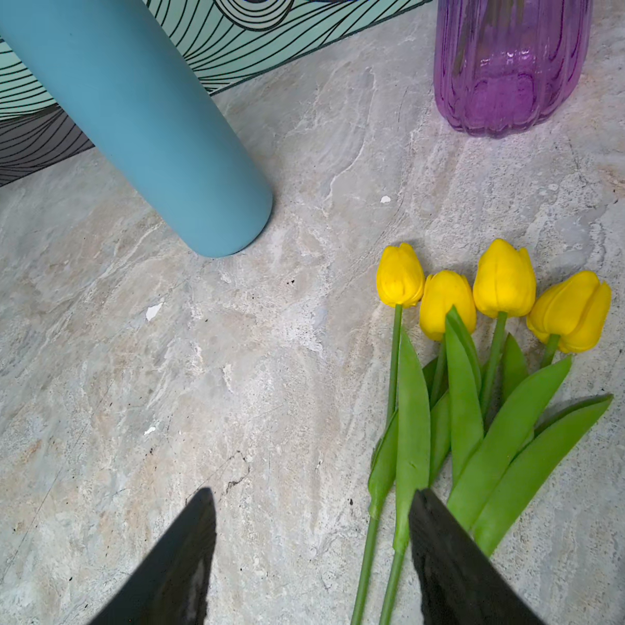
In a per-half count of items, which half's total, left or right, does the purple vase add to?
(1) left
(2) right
2
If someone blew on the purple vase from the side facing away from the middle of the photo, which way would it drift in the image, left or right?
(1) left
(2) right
1
